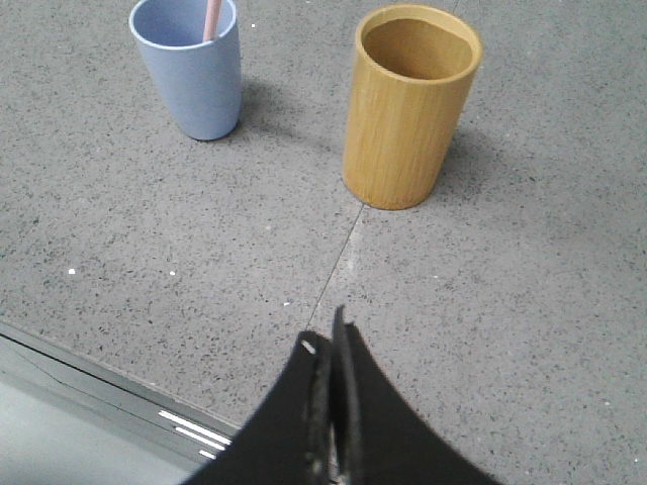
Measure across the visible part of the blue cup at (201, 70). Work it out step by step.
True size ≈ 6.9 cm
Endpoints: (149, 70), (240, 70)
Size in pixels = 240 - 149 = 91 px
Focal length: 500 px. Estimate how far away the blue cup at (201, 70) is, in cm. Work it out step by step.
Depth = focal length * true size / size in pixels = 500 * 6.9 / 91 = 37.9 cm
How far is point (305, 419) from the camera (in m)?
0.077
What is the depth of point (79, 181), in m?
0.416
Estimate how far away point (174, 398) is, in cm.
32.0
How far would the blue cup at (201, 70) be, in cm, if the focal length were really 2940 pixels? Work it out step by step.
Depth = focal length * true size / size in pixels = 2940 * 6.9 / 91 = 222.9 cm
